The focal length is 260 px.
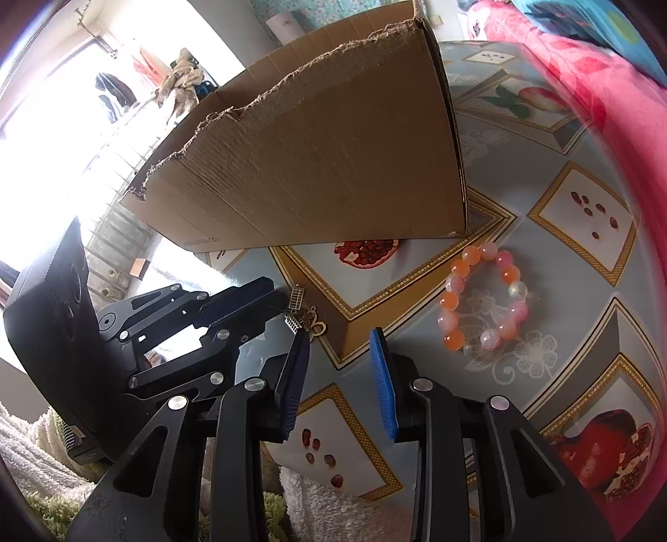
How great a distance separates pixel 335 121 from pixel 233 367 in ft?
0.41

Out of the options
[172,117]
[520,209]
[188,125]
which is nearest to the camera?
[520,209]

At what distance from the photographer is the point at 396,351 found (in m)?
0.12

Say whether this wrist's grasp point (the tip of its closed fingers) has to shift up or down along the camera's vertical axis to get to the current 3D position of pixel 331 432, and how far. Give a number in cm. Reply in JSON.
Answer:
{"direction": "down", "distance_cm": 4.5}

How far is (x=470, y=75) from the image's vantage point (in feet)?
0.67

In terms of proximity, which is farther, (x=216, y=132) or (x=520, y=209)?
(x=520, y=209)

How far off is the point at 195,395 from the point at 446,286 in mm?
134

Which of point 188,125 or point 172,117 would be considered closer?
point 188,125

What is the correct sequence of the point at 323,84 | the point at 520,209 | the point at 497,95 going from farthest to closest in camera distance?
1. the point at 497,95
2. the point at 520,209
3. the point at 323,84

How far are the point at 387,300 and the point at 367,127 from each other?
8.8 cm

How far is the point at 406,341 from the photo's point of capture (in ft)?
0.40

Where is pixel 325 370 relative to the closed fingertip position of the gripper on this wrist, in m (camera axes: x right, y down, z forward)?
(-0.010, 0.016, 0.003)

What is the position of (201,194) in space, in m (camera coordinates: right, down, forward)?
(-0.092, -0.053, 0.146)

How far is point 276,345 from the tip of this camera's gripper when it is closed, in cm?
5.0

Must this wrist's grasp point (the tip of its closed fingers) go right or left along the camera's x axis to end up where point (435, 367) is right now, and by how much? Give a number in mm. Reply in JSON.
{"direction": "right", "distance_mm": 43}

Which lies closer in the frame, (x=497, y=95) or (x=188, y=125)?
(x=497, y=95)

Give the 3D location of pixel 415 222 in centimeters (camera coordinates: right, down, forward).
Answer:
(4.0, -2.8, 13.0)

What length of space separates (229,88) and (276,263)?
0.28 metres

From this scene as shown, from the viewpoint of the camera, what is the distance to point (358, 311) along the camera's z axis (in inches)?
5.54

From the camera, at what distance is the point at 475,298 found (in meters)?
0.11

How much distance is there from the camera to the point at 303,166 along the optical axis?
0.359 feet

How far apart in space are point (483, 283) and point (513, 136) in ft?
0.42

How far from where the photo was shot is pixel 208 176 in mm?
126

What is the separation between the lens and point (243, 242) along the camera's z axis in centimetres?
20.4

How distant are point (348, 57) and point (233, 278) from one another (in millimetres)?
190

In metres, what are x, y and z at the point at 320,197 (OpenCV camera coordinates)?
(-0.011, -0.040, 0.130)

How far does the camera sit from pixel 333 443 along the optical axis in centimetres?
11.0
